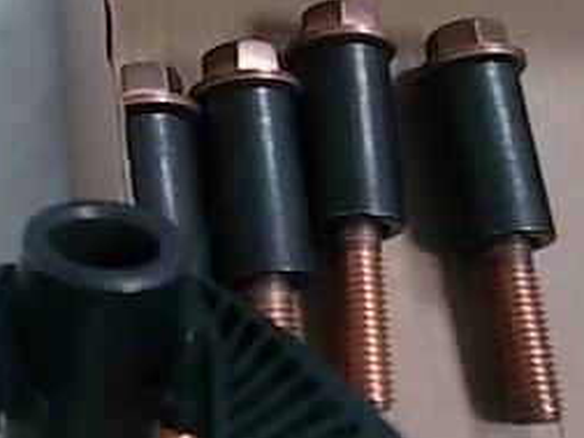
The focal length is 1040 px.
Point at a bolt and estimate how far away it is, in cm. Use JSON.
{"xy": [476, 66], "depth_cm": 20.5}
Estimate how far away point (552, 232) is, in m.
0.193
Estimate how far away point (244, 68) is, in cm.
19.3
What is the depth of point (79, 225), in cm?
13.2
